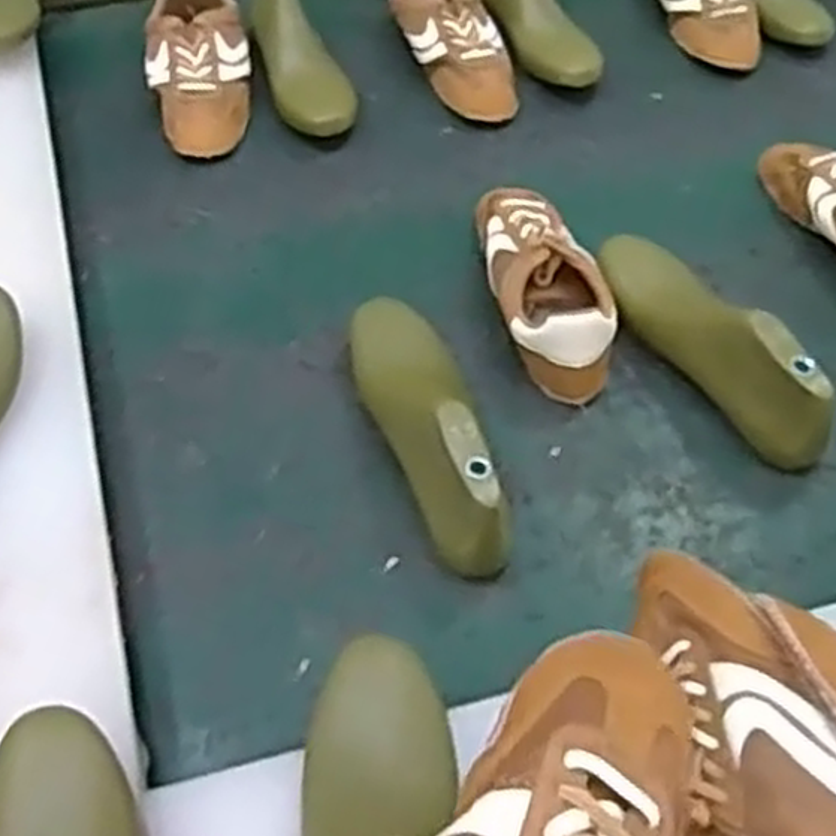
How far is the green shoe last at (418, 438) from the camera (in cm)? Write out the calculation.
Edge pixels: (367, 300), (502, 571)
Physical size across the view ~ 20.7 cm
Apparent size = sqrt((502 - 367)**2 + (571 - 300)**2) = 303 px
Focal length ~ 1080 px
Depth = focal length * physical size / apparent size = 1080 * 20.7 / 303 = 73.8 cm
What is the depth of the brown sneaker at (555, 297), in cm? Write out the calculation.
Edge pixels: (495, 189), (593, 399)
Physical size across the view ~ 18.1 cm
Apparent size = sqrt((593 - 495)**2 + (399 - 189)**2) = 232 px
Depth = focal length * physical size / apparent size = 1080 * 18.1 / 232 = 84.3 cm
